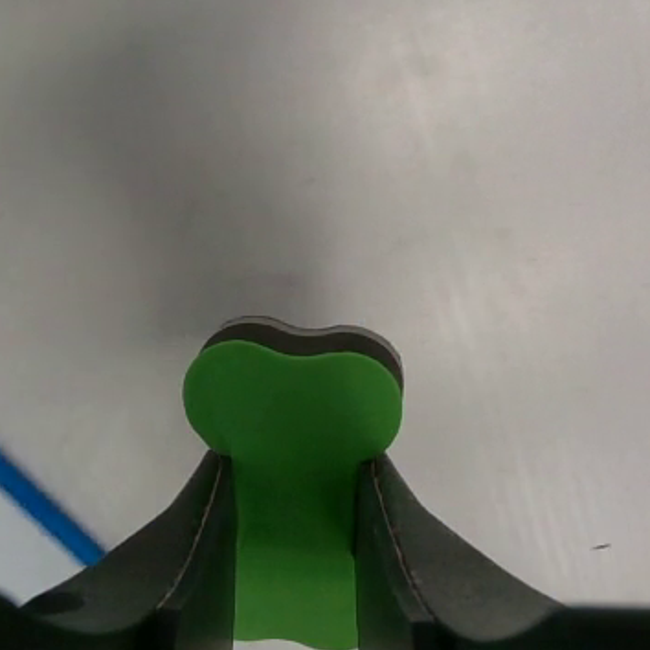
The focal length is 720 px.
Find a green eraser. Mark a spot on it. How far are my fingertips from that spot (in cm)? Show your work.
Where the fingertips would meet: pixel (298, 469), depth ≈ 14.9 cm
Green eraser: pixel (296, 403), depth ≈ 13.5 cm
Ahead = object depth - fingertip depth = 13.5 - 14.9 = -1.4 cm
Right of the fingertips ≈ 0.0 cm
Down from the fingertips ≈ -1.4 cm
Total distance = sqrt(ahead^2 + right^2 + down^2) = sqrt((-1.4)^2 + 0.0^2 + (-1.4)^2) = 2.0 cm
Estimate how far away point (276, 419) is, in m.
0.137
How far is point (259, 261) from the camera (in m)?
0.172
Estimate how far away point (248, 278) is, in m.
0.173
